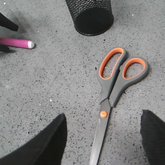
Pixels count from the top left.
Prompt: For the next grasp on the pen near 17,43, shift left or shift right?
Response: Left, I think.

Prompt: Based on the wrist camera, what up or down move of the end effector aligns it with the pen near 17,43 in centimetres?
Response: That's 1.9 cm up, gripper frame.

Prompt: Find the distance between the orange pivot near 103,114 and the camera. Give it in centimetres.
Response: Depth: 23.5 cm.

Prompt: Along the viewing direction, how far away is the pen near 17,43 in centimetres?
Response: Somewhere near 33.6 cm.

